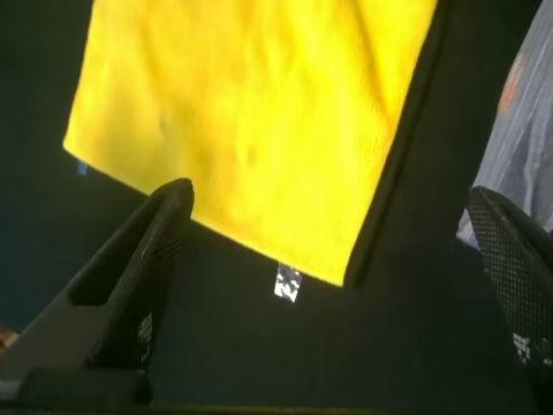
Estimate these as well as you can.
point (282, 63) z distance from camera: 26.1 centimeters.
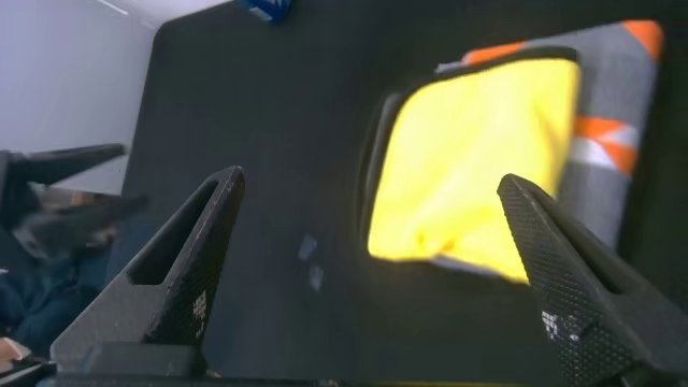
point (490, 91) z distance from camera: 24.8 centimeters.
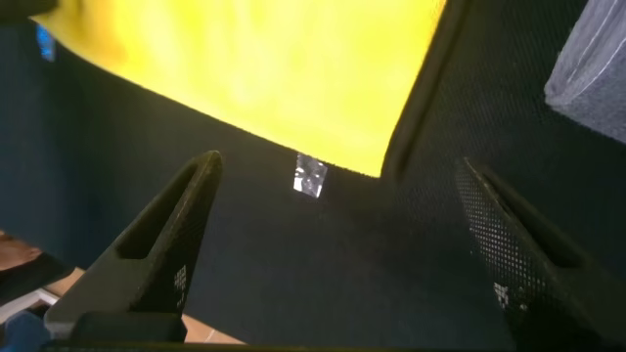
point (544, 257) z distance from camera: 7.8 centimeters.
